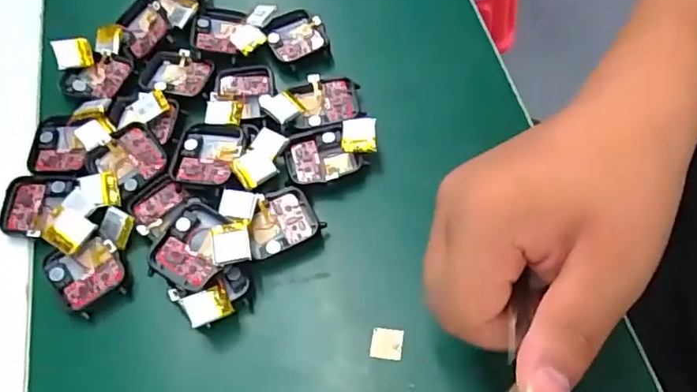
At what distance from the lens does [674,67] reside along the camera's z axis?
0.239 metres

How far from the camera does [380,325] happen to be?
0.291 metres

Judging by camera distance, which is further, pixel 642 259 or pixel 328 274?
pixel 328 274

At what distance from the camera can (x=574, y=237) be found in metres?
0.209

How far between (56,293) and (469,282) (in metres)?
0.218

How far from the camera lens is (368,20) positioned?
0.443 m

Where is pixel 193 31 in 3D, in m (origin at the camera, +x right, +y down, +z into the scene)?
(-0.103, -0.107, 0.397)

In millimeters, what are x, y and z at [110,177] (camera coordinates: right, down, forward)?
(-134, -10, 333)

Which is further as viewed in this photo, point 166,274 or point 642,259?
point 166,274

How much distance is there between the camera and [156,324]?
301 mm

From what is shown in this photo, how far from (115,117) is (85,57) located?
5.0 cm

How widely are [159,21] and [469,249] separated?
0.933 feet

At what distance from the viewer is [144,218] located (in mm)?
325

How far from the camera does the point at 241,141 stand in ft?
1.111

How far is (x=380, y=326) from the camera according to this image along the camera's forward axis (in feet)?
0.953

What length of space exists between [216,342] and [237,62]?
0.183 meters

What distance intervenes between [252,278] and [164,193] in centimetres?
7.5

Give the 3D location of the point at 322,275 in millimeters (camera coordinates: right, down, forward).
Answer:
(-14, 43, 310)

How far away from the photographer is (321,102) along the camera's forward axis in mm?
369

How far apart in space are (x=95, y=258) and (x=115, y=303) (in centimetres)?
2.7
